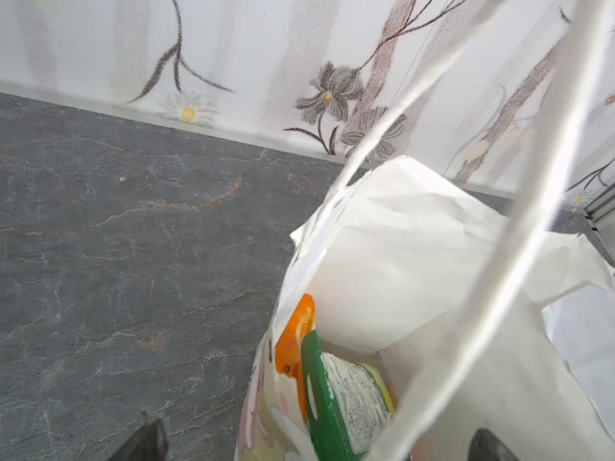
the spot at pixel (552, 241) range from camera ... 19.8 cm.
the spot at pixel (312, 5) vs the spot at pixel (492, 96) nearer ... The spot at pixel (312, 5).
viewer distance to the spot at pixel (7, 105) ... 42.3 cm.
the spot at pixel (265, 241) observed depth ... 44.5 cm.
estimated 3D distance, the spot at pixel (374, 45) to the spot at pixel (7, 105) ... 44.2 cm.
range to the spot at pixel (35, 44) ... 43.2 cm.
